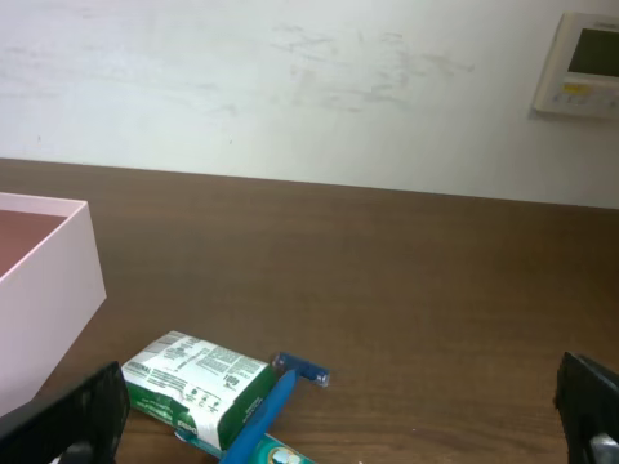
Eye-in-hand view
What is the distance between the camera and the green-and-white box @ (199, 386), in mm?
around 248 mm
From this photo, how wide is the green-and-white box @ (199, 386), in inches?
around 2.1 in
